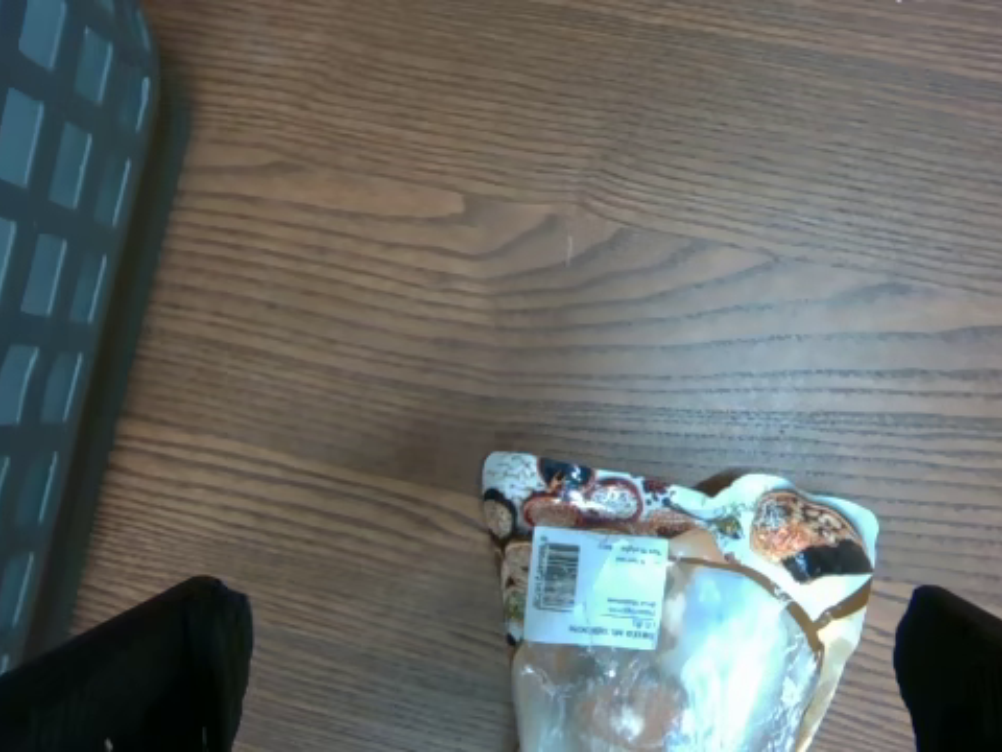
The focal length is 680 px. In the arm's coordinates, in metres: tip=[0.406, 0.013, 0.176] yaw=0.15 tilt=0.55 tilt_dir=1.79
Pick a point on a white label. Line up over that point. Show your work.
White label: at (595, 571)
Going straight down, the gripper lands at: (580, 510)
Error right in the image ≈ 0.006 m
Error up in the image ≈ -0.021 m
Image right, in the arm's axes = (cos(yaw), sin(yaw)) = (cos(0.15), sin(0.15)) = (0.989, 0.149)
Image up, in the arm's axes = (-sin(yaw), cos(yaw)) = (-0.149, 0.989)
Move = error right × image right + error up × image up = 0.006 × (0.989, 0.149) + (-0.021) × (-0.149, 0.989) = (0.009, -0.020) m
New position = tip + move = (0.406, 0.013) + (0.009, -0.020) = (0.415, -0.007) m
Length of the move = √(0.009² + (-0.020)²) = 0.022 m
Lined up before the move (within 0.02 m)? 0.022 ≥ 0.02, so no
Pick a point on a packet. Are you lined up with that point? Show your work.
Packet: at (683, 594)
Going straight down, the gripper lands at: (580, 510)
Error right in the image ≈ 0.038 m
Error up in the image ≈ -0.030 m
Image right, in the arm's axes = (cos(yaw), sin(yaw)) = (cos(0.15), sin(0.15)) = (0.989, 0.149)
Image up, in the arm's axes = (-sin(yaw), cos(yaw)) = (-0.149, 0.989)
Move = error right × image right + error up × image up = 0.038 × (0.989, 0.149) + (-0.030) × (-0.149, 0.989) = (0.042, -0.024) m
New position = tip + move = (0.406, 0.013) + (0.042, -0.024) = (0.448, -0.011) m
Length of the move = √(0.042² + (-0.024)²) = 0.048 m
Lined up (within 0.02 m)? 0.048 ≥ 0.02, so no
